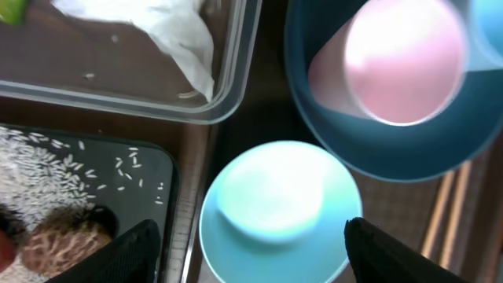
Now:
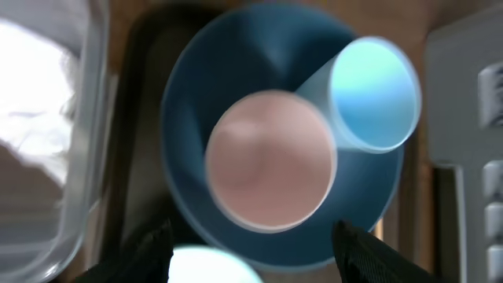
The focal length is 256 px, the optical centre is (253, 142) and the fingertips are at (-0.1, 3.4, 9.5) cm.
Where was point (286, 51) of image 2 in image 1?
out of view
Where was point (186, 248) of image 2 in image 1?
[292, 142]
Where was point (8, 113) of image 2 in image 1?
[146, 8]
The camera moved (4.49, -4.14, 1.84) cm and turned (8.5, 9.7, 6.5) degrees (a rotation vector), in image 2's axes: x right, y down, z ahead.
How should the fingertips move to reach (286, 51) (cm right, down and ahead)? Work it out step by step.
In image 1: out of view, so can't triangulate
Depth ≈ 23.2 cm
Right of the camera = (x - centre x) · depth / focal length = (286 - 253) · 23.2 / 256 = 3.0 cm
Down from the camera = (y - centre y) · depth / focal length = (51 - 142) · 23.2 / 256 = -8.2 cm
From the fingertips = (right, down, depth) - fingertips = (3.0, -8.2, 23.2) - (-0.1, 3.4, 9.5) = (3.1, -11.6, 13.7) cm
Between the fingers? no
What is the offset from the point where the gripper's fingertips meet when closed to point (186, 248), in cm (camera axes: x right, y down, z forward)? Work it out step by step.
In image 1: (292, 142)
Lens distortion: small
With the camera's turn undone = (292, 142) rotated by (-8.5, -9.7, -6.5) degrees = (250, 178)
Shift in y = 178 - 248 = -70 px
Pixels from centre = 178 - 142 = 36 px
Depth = (focal length · move down - pixels from centre · move ahead) / shift = (256 · (-4.14) - 36 · 1.84) / (-70) = (-1059.84 - 66.24) / (-70) = -1126.08 / (-70) = 16.1 cm
Right of the camera = (x - centre x) · depth / focal length = (186 - 253) · 16.1 / 256 = -4.2 cm
Down from the camera = (y - centre y) · depth / focal length = (248 - 142) · 16.1 / 256 = 6.7 cm
From the fingertips = (right, down, depth) - fingertips = (-4.2, 6.7, 16.1) - (-0.1, 3.4, 9.5) = (-4.1, 3.3, 6.6) cm
Between the fingers? no
